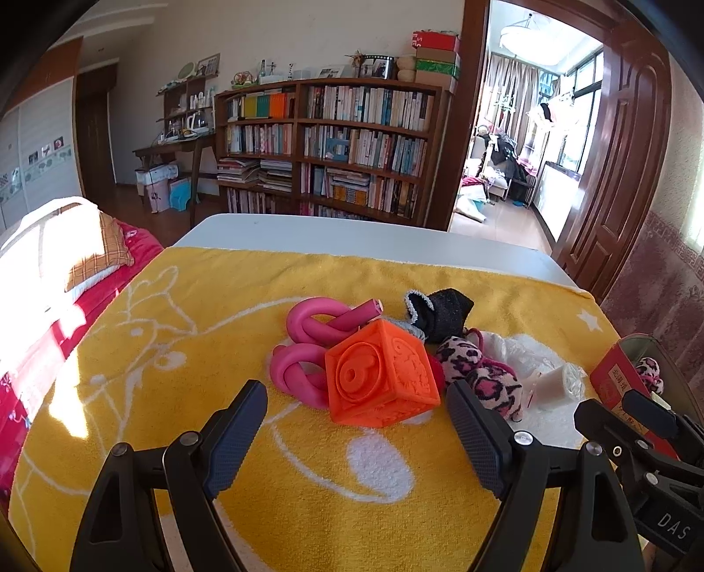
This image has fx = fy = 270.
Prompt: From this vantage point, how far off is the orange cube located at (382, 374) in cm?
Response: 15.1 cm

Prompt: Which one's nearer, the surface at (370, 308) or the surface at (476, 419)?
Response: the surface at (476, 419)

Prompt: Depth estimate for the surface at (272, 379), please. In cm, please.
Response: 19.7 cm

